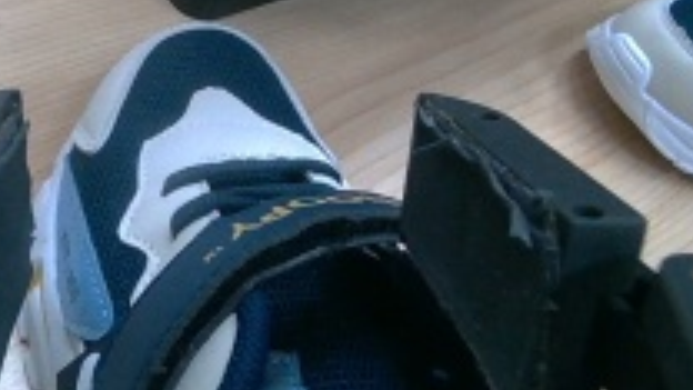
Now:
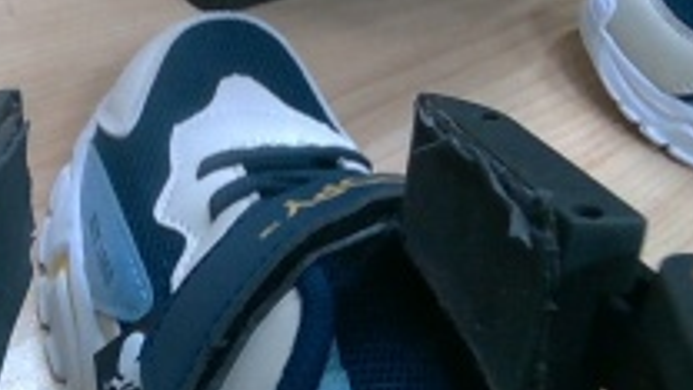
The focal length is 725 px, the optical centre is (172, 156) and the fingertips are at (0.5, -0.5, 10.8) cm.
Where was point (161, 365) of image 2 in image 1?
[109, 388]
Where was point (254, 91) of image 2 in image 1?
[228, 103]
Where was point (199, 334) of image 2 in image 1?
[141, 360]
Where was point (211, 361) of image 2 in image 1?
[150, 387]
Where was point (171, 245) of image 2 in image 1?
[133, 263]
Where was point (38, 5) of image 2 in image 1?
[25, 17]
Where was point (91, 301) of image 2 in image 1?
[62, 318]
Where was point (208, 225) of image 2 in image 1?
[169, 243]
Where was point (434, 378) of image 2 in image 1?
out of view
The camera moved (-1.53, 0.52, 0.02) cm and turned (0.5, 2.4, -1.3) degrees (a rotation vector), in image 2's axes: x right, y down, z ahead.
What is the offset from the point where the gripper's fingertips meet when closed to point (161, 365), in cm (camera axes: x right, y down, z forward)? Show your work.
In image 1: (109, 388)
Lens distortion: small
With the camera's turn undone = (109, 388) rotated by (-0.5, -2.4, 1.3) degrees = (73, 394)
Disparity in x = 73 - 161 = -88 px
Pixels from centre = 73 - 172 = -99 px
Depth = (focal length × move right - pixels from centre × move ahead) / disparity = (725 × (-1.53) - (-99) × 0.02) / (-88) = (-1109.25 - (-1.98)) / (-88) = -1107.27 / (-88) = 12.6 cm
Right of the camera = (x - centre x) × depth / focal length = (161 - 172) × 12.6 / 725 = -0.2 cm
Down from the camera = (y - centre y) × depth / focal length = (365 - 156) × 12.6 / 725 = 3.6 cm
Offset = (right, down, depth) - fingertips = (-0.2, 3.6, 12.6) - (0.5, -0.5, 10.8) = (-0.7, 4.1, 1.8) cm
If I closed now, would that point be between the fingertips? no
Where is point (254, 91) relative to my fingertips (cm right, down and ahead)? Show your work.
In image 1: (228, 103)
Lens distortion: small
With the camera's turn undone = (228, 103) rotated by (-0.5, -2.4, 1.3) degrees = (199, 110)
Disparity in x = 199 - 254 = -55 px
Pixels from centre = 199 - 172 = 27 px
Depth = (focal length × move right - pixels from centre × move ahead) / disparity = (725 × (-1.53) - 27 × 0.02) / (-55) = (-1109.25 - 0.54) / (-55) = -1109.79 / (-55) = 20.2 cm
Right of the camera = (x - centre x) × depth / focal length = (254 - 172) × 20.2 / 725 = 2.3 cm
Down from the camera = (y - centre y) × depth / focal length = (91 - 156) × 20.2 / 725 = -1.8 cm
Offset = (right, down, depth) - fingertips = (2.3, -1.8, 20.2) - (0.5, -0.5, 10.8) = (1.8, -1.3, 9.4) cm
If I closed now, would that point be between the fingertips? no
